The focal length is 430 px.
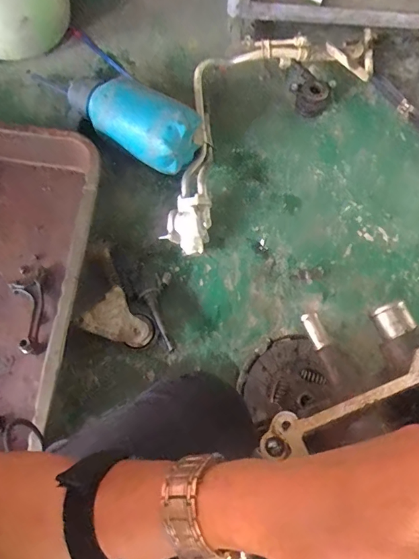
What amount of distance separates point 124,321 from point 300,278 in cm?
35.4

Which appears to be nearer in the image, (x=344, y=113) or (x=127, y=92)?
(x=127, y=92)

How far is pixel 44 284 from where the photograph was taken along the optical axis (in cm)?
80.6

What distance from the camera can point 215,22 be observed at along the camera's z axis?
1.055 meters

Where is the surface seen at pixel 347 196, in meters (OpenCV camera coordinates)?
(0.292, -0.176, 0.913)

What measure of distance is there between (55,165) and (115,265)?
24.5cm

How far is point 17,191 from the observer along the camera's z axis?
2.877ft

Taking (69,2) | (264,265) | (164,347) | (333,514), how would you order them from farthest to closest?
(69,2) → (264,265) → (164,347) → (333,514)

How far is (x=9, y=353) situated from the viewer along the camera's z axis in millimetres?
791

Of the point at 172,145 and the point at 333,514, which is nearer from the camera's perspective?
the point at 333,514

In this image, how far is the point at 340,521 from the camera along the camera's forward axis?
178mm

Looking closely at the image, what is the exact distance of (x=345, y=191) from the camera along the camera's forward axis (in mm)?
916

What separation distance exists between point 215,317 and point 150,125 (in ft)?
1.233

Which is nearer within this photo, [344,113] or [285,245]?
[285,245]

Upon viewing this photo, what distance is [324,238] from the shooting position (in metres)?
0.887

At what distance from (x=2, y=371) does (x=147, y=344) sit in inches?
10.97

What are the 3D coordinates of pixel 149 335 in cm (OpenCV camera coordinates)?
(-10.7, 10.0, 77.3)

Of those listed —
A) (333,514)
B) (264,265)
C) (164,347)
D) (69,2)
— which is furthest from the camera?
(69,2)

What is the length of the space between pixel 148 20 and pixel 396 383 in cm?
99.8

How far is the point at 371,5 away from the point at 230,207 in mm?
532

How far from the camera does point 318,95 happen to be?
908mm

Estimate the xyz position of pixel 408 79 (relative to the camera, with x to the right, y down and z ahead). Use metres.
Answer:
(0.439, -0.441, 0.953)

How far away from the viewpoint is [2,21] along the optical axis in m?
0.810
